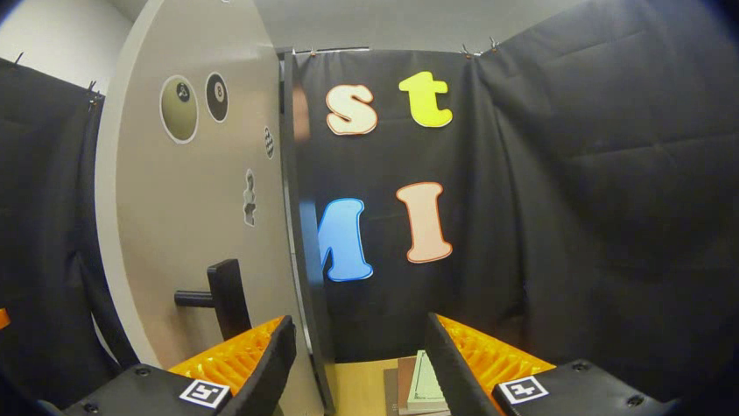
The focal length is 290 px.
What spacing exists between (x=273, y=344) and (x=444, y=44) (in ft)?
4.446

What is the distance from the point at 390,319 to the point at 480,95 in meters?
1.014

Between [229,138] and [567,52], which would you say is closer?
[229,138]

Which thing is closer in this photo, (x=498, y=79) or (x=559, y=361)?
(x=559, y=361)

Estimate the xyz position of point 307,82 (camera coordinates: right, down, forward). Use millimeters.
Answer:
(-220, -515, 910)

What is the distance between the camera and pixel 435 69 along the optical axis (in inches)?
39.96

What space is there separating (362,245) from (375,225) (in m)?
0.088

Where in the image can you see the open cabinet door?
[192, 231]

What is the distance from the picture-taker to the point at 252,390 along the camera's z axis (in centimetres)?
7.4

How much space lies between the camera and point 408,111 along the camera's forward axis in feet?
3.230

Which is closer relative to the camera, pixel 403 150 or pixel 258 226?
pixel 258 226

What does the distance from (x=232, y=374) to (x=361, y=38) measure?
4.472 feet

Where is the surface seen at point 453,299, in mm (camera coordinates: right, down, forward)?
(302, 370, 931)

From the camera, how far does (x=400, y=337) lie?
91.2 cm

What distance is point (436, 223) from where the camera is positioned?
952 mm

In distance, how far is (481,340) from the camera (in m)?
0.109

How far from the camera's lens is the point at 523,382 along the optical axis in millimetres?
66

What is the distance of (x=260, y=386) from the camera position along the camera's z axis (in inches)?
3.22
